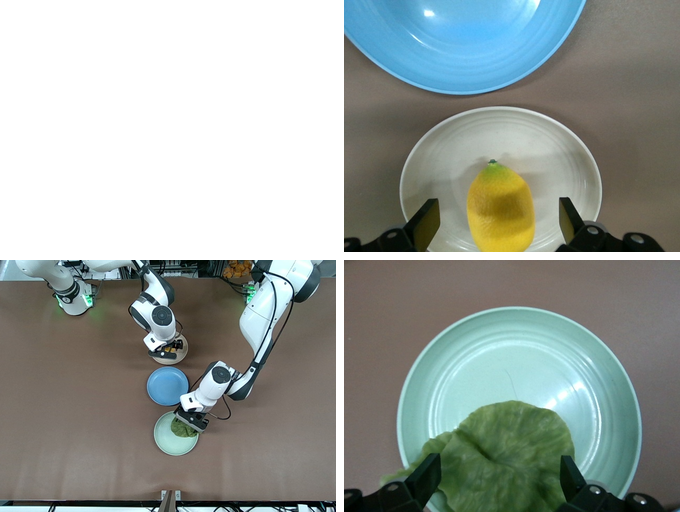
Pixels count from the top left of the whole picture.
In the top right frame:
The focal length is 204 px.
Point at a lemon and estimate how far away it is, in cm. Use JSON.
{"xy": [500, 207], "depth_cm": 16.1}
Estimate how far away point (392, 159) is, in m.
0.197
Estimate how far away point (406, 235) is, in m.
0.105
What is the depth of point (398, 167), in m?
0.198
